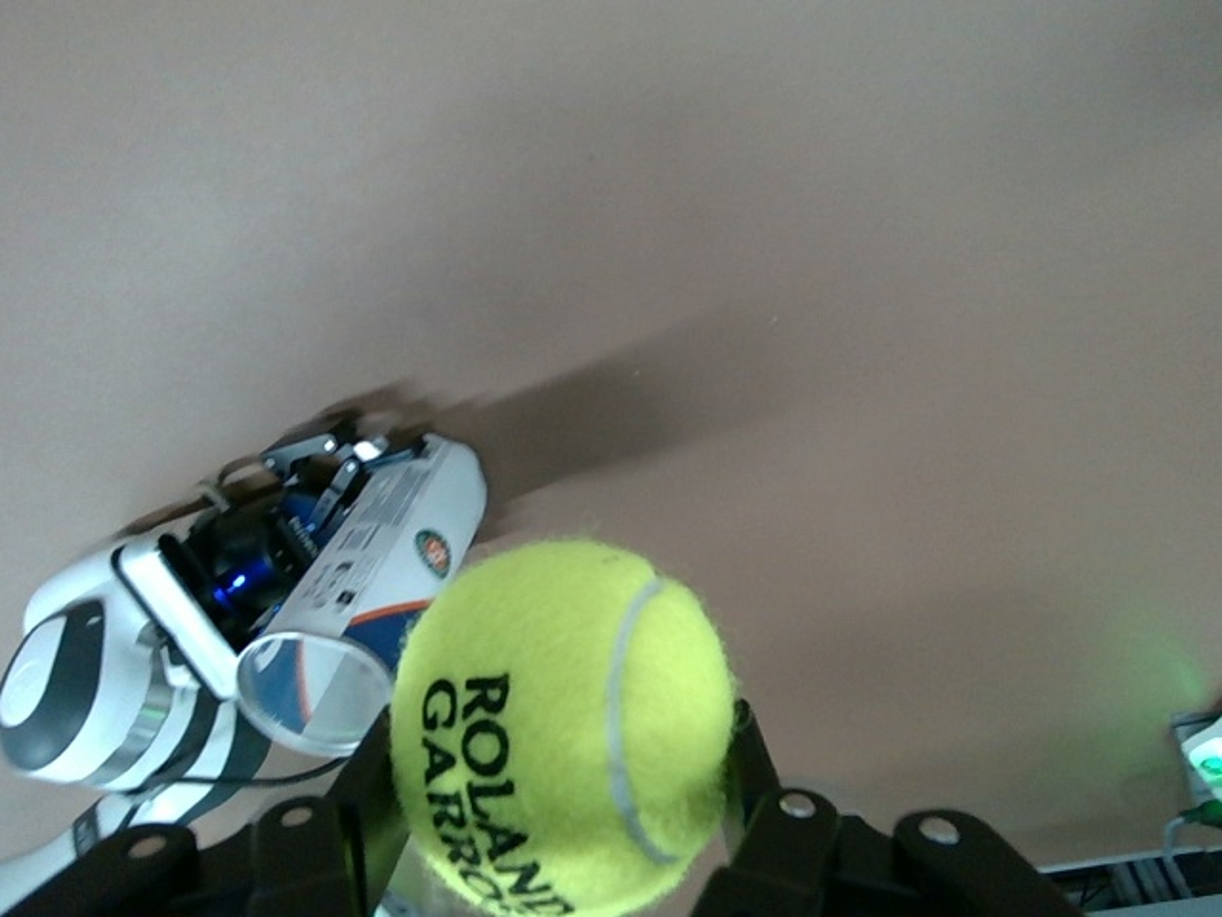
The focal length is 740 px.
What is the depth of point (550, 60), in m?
0.366
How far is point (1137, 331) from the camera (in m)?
0.411
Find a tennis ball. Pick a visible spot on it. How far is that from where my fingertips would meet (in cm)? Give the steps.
Where the fingertips would meet: at (566, 730), depth ≈ 16.4 cm
Tennis ball: at (562, 707), depth ≈ 11.7 cm
Forward = object depth - fingertip depth = 11.7 - 16.4 = -4.7 cm
Right of the fingertips ≈ 0.2 cm
Down from the fingertips ≈ -2.1 cm
Distance = sqrt(forward^2 + right^2 + down^2) = sqrt((-4.7)^2 + 0.2^2 + (-2.1)^2) = 5.2 cm
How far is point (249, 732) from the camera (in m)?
0.530
